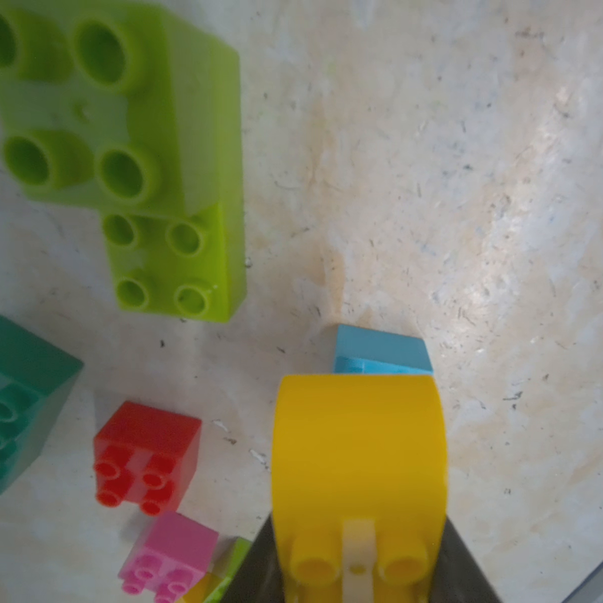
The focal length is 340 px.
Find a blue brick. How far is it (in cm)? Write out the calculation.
Position in the image: (381, 349)
Endpoints: (335, 349), (427, 350)
Size in the image = √((427 − 335)² + (350 − 349)²) = 92 px
Actual size ≈ 3.1 cm
Depth = focal length × actual size / size in the image = 340 × 3.1 / 92 = 11.5 cm
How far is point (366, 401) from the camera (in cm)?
7.0
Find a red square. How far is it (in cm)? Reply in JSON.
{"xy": [146, 448], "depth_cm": 12.2}
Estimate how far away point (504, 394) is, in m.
0.131
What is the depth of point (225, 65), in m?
0.076
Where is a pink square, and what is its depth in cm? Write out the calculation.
Position in the image: (169, 554)
Endpoints: (138, 542), (200, 580)
Size in the image = √((200 − 138)² + (580 − 542)²) = 73 px
Actual size ≈ 3.4 cm
Depth = focal length × actual size / size in the image = 340 × 3.4 / 73 = 15.8 cm
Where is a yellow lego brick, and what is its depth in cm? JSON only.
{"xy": [358, 460], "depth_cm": 6.4}
